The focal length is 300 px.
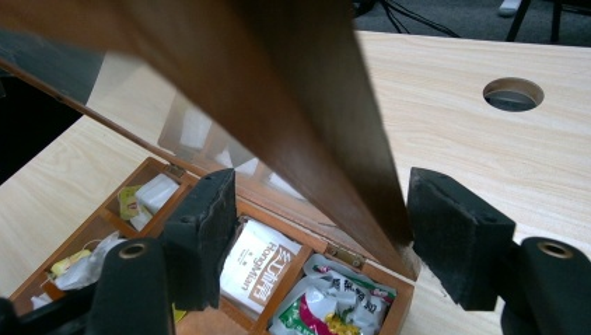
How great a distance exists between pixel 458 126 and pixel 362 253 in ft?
0.584

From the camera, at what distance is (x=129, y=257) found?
0.064 meters

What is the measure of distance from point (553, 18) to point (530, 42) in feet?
0.580

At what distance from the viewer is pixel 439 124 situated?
0.973 feet

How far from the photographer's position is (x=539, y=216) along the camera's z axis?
0.733 ft

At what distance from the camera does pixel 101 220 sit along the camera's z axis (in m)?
0.270

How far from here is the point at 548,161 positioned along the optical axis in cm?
24.6

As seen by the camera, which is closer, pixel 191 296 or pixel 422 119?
pixel 191 296

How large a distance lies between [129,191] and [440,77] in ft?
1.114

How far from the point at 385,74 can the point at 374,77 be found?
1.3 centimetres

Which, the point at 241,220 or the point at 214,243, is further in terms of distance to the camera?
the point at 241,220

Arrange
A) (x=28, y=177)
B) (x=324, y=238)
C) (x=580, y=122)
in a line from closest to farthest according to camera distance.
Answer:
(x=324, y=238) < (x=580, y=122) < (x=28, y=177)

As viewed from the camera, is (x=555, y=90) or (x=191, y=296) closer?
(x=191, y=296)

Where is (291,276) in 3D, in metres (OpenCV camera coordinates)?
(-0.002, 0.068, 0.188)

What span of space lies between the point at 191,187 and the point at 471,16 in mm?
1671

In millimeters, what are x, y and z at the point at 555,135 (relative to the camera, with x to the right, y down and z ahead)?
(222, -27, 259)

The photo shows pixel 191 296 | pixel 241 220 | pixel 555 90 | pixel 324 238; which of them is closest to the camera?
pixel 191 296

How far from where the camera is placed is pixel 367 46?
0.400 meters

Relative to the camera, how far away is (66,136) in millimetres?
454

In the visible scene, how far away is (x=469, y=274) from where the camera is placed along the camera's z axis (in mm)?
66

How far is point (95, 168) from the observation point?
391 millimetres

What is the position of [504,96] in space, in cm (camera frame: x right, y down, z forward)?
(20.6, -7.0, 29.8)

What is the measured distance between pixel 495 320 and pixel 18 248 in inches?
18.13
